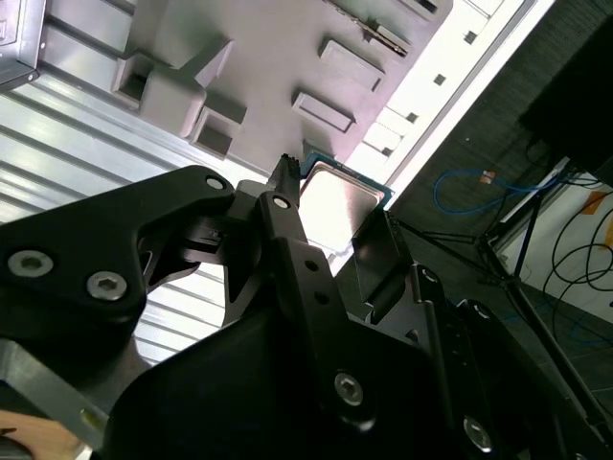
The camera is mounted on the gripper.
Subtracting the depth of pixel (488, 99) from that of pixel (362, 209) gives -104.6 cm.
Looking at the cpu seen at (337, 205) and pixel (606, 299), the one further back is pixel (606, 299).
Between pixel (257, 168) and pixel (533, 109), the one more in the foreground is pixel (257, 168).
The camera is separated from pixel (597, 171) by 95.3 cm.
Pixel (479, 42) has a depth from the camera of 32.0 cm.
